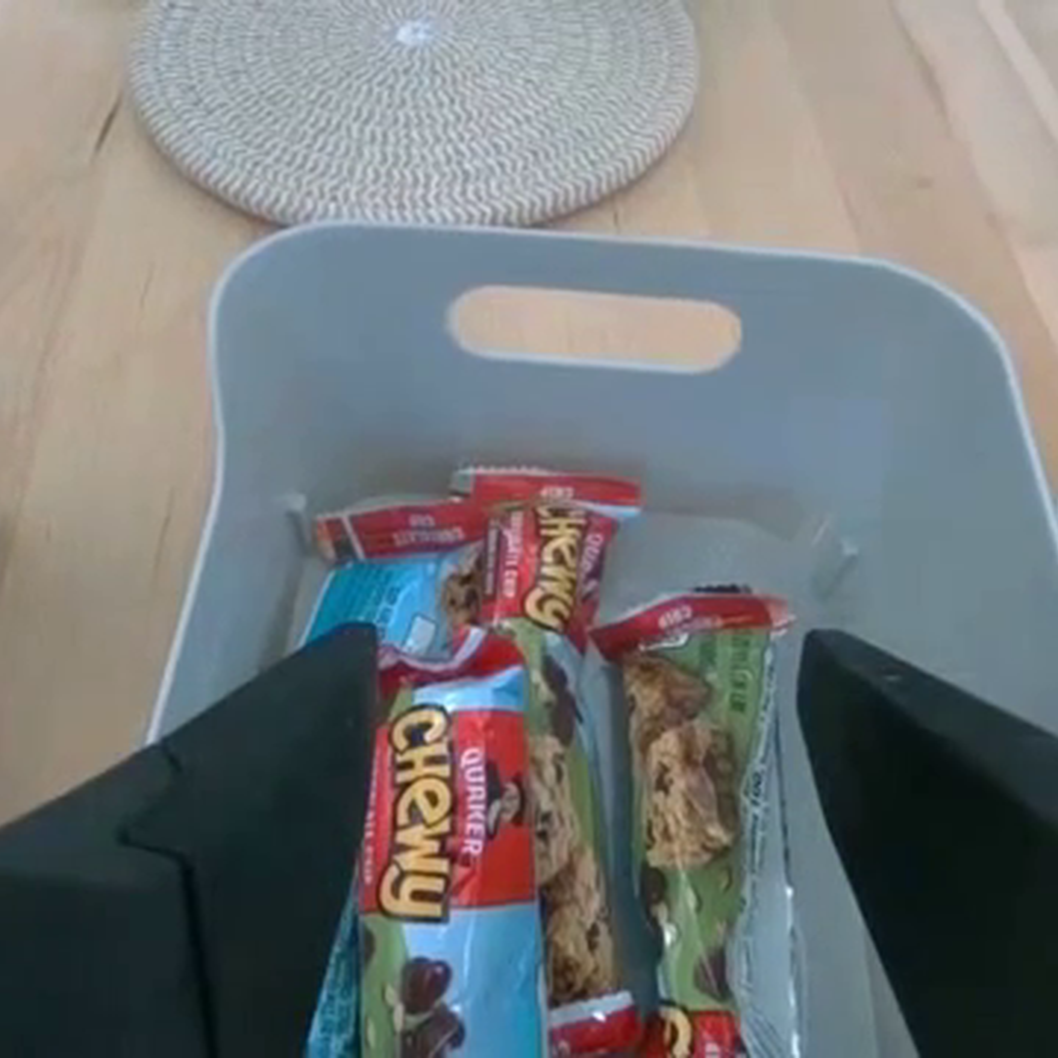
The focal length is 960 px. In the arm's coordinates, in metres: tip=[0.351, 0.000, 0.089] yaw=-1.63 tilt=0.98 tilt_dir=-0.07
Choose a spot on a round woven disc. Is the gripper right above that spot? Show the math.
Round woven disc: at (430, 113)
Spot straight below the gripper: (554, 866)
Offset right in the picture ~ -0.033 m
Offset up in the picture ~ 0.242 m
Picture right, in the arm's axes = (cos(yaw), sin(yaw)) = (cos(-1.63), sin(-1.63)) = (-0.059, -0.998)
Picture up, in the arm's axes = (-sin(yaw), cos(yaw)) = (0.998, -0.059)
Move = offset right * picture right + offset up * picture up = -0.033 * (-0.059, -0.998) + 0.242 * (0.998, -0.059) = (0.243, 0.019) m
Goal = tip + move = (0.351, 0.000) + (0.243, 0.019) = (0.594, 0.019) m
Length of the move = sqrt(0.243**2 + 0.019**2) = 0.244 m
Lined up (within 0.02 m)? 0.244 >= 0.02, so no
